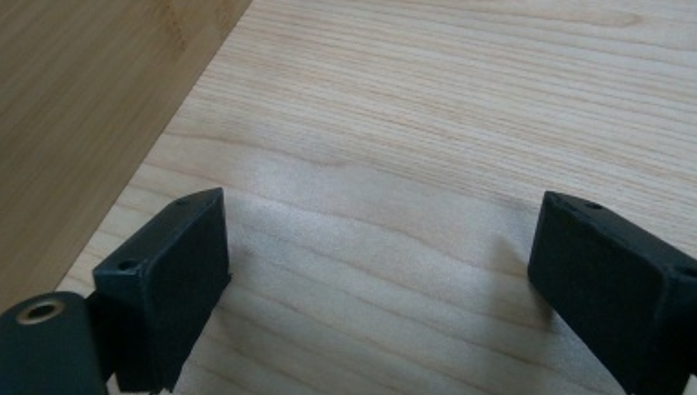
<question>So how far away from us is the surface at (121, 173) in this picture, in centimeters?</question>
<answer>about 10.9 centimeters</answer>
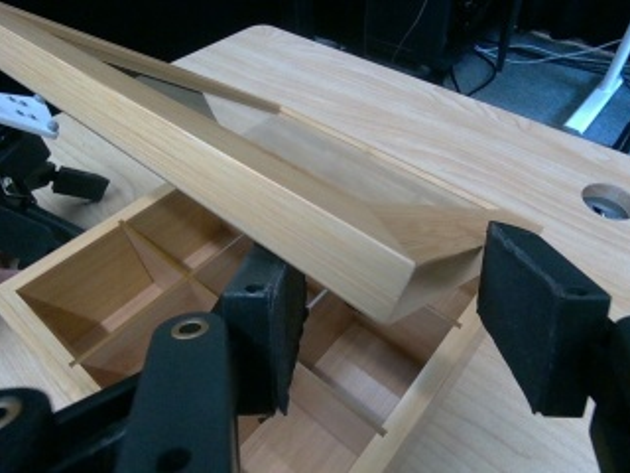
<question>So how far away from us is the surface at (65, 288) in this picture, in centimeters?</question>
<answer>about 28.3 centimeters</answer>
